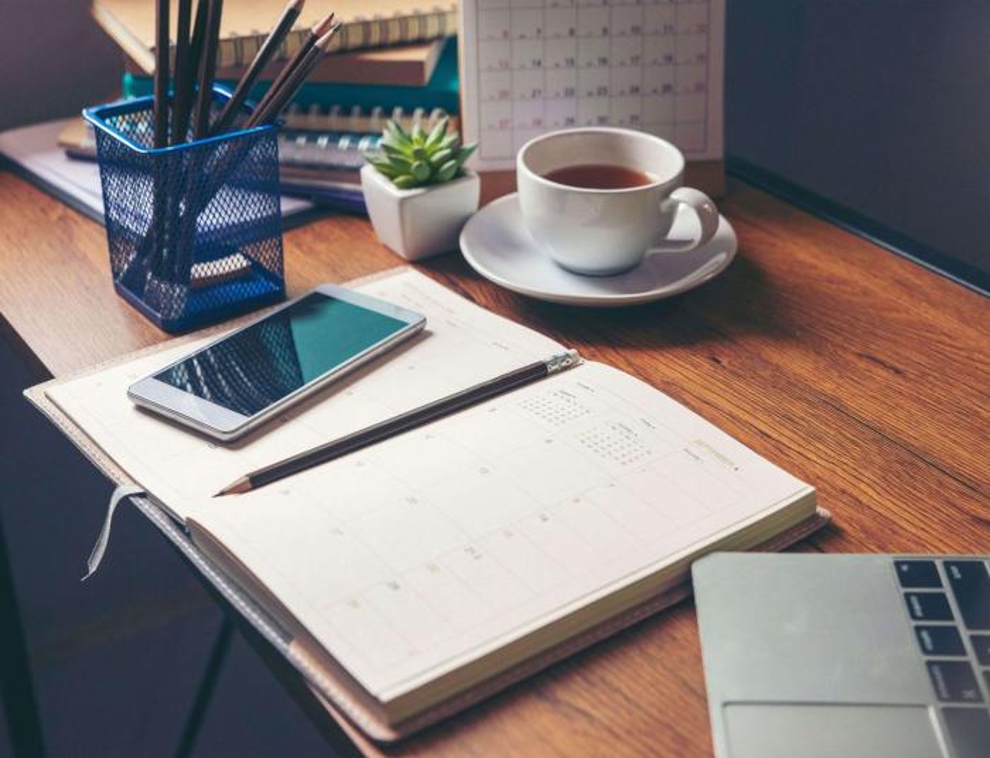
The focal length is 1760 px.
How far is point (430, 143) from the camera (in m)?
0.87
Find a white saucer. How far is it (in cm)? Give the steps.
Position in the image: (557, 284)
Edge pixels: (461, 251), (721, 270)
Span in the image = √((721 − 461)² + (270 − 251)²) = 261 px
Real span ≈ 12.7 cm
Depth = focal length × real span ÷ span in the image = 1760 × 12.7 ÷ 261 = 85.6 cm
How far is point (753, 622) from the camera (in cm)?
63.3
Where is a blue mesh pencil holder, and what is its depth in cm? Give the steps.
Position in the image: (188, 217)
Edge pixels: (129, 101), (236, 313)
Span in the image = √((236 − 129)² + (313 − 101)²) = 237 px
Real span ≈ 11.1 cm
Depth = focal length × real span ÷ span in the image = 1760 × 11.1 ÷ 237 = 82.4 cm
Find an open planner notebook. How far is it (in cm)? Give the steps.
Position in the image: (447, 506)
Edge pixels: (28, 393), (820, 518)
Span in the image = √((820 − 28)² + (518 − 393)²) = 802 px
Real span ≈ 30.6 cm
Depth = focal length × real span ÷ span in the image = 1760 × 30.6 ÷ 802 = 67.2 cm
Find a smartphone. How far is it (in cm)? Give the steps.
Position in the image: (275, 361)
Edge pixels: (142, 406), (416, 313)
Span in the image = √((416 − 142)² + (406 − 313)²) = 289 px
Real span ≈ 12.6 cm
Depth = focal length × real span ÷ span in the image = 1760 × 12.6 ÷ 289 = 76.7 cm
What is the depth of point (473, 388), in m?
0.75
